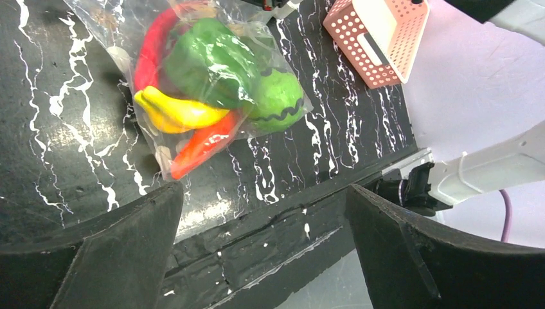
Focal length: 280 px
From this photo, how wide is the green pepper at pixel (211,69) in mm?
91
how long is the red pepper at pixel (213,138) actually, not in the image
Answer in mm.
90
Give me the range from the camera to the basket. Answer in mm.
530
